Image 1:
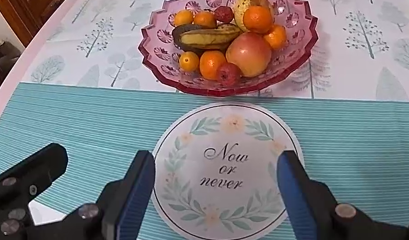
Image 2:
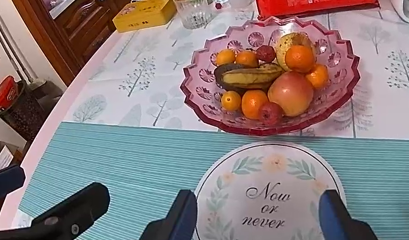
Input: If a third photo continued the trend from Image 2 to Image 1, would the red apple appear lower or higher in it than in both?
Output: higher
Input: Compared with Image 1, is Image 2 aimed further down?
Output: no
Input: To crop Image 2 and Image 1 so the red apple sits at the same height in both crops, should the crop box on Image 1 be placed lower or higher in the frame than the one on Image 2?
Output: higher
